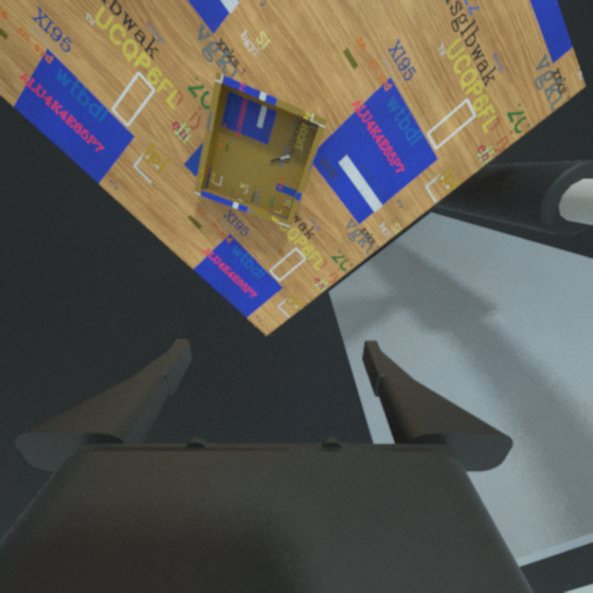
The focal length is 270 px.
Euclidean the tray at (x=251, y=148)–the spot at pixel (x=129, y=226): 98.8 cm.
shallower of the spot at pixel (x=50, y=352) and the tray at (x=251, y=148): The tray at (x=251, y=148).
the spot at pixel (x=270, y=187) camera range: 34.1 cm.
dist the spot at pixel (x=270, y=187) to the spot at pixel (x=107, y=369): 150.2 cm.
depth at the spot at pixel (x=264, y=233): 36.8 cm.
